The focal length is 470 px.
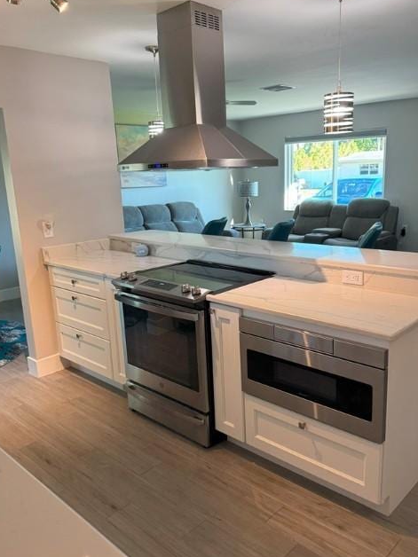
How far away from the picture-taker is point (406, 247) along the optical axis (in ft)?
25.4

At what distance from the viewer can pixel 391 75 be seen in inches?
201

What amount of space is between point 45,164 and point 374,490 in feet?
10.2

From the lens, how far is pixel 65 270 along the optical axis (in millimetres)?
3612

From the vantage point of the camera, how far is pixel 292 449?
2297 millimetres

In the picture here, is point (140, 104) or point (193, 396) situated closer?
point (193, 396)

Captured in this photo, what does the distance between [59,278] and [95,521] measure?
1.99 metres

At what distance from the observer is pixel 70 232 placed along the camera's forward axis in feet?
12.8

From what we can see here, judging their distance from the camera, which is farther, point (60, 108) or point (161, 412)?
point (60, 108)

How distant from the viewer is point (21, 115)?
3459 mm

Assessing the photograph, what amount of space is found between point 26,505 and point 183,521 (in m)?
1.37

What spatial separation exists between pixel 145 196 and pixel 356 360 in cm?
668

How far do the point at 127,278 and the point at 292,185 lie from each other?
667 centimetres

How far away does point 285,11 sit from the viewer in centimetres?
279

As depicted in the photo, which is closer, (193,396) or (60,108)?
(193,396)

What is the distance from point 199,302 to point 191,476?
36.1 inches

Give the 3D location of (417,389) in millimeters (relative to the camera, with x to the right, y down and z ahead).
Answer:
(965, 515, 2154)

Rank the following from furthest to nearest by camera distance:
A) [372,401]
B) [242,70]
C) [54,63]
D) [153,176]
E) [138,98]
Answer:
[153,176]
[138,98]
[242,70]
[54,63]
[372,401]

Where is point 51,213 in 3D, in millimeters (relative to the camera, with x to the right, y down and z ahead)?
(-1237, -514, 3756)

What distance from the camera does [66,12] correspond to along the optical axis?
270 centimetres

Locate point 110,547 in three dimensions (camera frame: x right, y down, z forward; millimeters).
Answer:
(-180, 494, 862)

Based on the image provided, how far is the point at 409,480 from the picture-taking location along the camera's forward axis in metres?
2.25

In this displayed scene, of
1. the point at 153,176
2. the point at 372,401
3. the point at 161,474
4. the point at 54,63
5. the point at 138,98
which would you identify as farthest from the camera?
the point at 153,176
